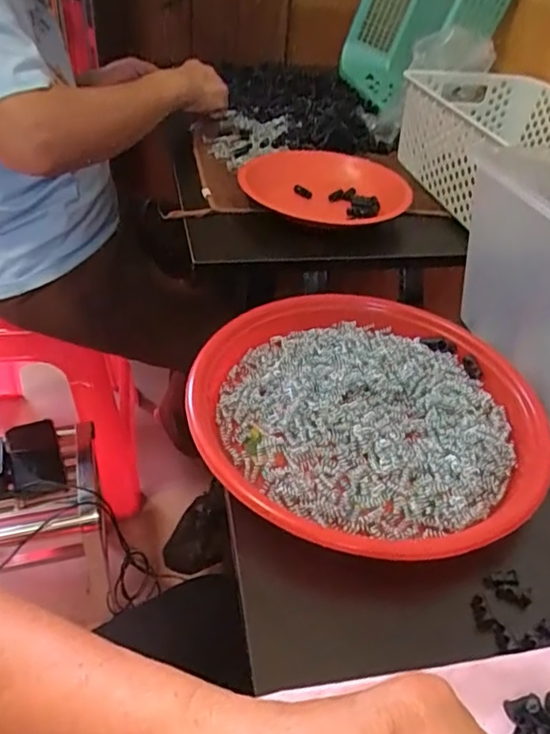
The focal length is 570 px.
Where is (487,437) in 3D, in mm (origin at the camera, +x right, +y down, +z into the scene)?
(142, 47, 383)

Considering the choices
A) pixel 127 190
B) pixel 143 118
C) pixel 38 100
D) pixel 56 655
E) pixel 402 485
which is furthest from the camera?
pixel 127 190

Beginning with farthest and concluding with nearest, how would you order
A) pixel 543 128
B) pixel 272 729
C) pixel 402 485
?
pixel 543 128 → pixel 402 485 → pixel 272 729

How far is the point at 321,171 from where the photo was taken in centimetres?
69.9

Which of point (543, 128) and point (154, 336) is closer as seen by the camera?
point (543, 128)

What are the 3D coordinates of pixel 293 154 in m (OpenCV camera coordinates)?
(0.024, -0.274, 0.738)

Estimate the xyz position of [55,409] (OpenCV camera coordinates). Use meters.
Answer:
(-0.553, 0.107, 1.441)

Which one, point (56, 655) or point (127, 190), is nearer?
point (56, 655)

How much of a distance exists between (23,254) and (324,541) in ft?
2.25

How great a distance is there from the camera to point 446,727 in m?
0.19

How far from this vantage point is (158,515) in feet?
3.91

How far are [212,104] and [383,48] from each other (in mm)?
549

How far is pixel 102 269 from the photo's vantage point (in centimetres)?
87.2

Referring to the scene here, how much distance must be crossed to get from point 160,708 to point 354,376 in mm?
255

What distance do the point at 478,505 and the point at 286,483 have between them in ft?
0.39

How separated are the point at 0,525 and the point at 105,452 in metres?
0.36

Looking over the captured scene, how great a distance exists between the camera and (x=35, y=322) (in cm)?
87.9

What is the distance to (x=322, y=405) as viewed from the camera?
395mm

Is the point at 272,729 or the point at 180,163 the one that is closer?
the point at 272,729

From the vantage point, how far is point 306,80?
101.7cm

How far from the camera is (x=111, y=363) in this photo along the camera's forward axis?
1.21 m

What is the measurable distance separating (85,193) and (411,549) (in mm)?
740

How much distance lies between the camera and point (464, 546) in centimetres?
30.9
